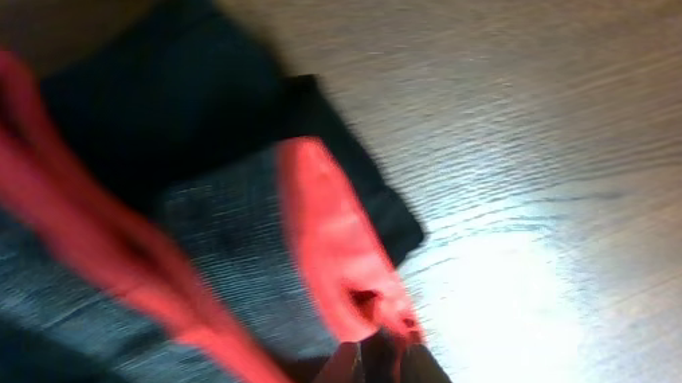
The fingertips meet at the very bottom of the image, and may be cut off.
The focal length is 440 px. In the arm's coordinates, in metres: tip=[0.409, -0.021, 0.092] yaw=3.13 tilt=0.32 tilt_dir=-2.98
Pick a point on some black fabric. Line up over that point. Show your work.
Black fabric: at (183, 98)
Where the gripper would land: (306, 205)
Error right in the picture ≈ -0.042 m
Error up in the picture ≈ 0.047 m
Picture right, in the arm's axes = (cos(yaw), sin(yaw)) = (cos(3.13), sin(3.13)) = (-1.000, 0.012)
Picture up, in the arm's axes = (-sin(yaw), cos(yaw)) = (-0.012, -1.000)
Move = error right × picture right + error up × picture up = -0.042 × (-1.000, 0.012) + 0.047 × (-0.012, -1.000) = (0.041, -0.048) m
Target = tip + move = (0.409, -0.021) + (0.041, -0.048) = (0.450, -0.069) m
Length of the move = √(0.041² + (-0.048)²) = 0.063 m
Lined up already (within 0.02 m)? 0.063 ≥ 0.02, so no
